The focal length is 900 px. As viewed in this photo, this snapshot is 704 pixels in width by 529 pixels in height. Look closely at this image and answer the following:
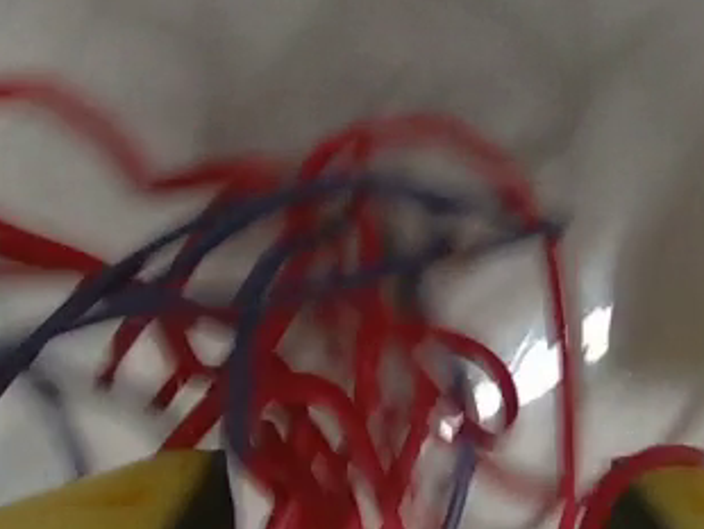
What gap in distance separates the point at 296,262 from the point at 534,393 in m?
0.032

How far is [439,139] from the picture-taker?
3.61 inches

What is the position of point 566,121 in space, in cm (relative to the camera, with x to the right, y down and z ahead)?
(2.1, -1.4, 8.7)

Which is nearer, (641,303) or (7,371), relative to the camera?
(641,303)

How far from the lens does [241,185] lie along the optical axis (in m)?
0.101

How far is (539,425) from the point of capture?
108 millimetres

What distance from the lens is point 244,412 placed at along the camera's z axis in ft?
0.341

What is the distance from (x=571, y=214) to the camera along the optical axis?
0.093 metres

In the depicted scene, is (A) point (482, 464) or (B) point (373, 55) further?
(A) point (482, 464)

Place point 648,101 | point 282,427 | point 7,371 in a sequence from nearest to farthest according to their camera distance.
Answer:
point 648,101 < point 282,427 < point 7,371

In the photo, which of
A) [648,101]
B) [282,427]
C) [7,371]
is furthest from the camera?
[7,371]

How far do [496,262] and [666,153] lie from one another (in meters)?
0.022

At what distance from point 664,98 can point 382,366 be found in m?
0.043

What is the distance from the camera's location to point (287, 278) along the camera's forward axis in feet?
0.331

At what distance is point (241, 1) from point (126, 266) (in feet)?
0.125

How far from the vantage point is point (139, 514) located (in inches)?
3.16

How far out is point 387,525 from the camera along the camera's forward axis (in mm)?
110

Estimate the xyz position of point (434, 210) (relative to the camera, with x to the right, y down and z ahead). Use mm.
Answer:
(9, -6, 95)

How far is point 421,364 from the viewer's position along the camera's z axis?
0.103 meters

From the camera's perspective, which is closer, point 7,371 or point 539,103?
point 539,103

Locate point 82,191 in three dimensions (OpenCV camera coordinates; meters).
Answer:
(-0.032, -0.009, 0.108)

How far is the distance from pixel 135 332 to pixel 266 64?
0.041 meters

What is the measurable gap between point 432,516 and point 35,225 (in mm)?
62
